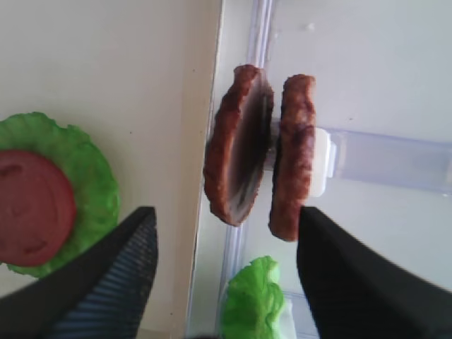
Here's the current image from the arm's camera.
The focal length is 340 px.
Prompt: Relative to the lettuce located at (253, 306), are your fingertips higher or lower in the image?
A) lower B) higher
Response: B

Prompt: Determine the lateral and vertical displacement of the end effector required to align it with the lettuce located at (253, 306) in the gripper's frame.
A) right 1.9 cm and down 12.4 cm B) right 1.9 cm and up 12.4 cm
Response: A

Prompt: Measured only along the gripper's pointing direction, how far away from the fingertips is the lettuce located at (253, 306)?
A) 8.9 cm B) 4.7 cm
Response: A

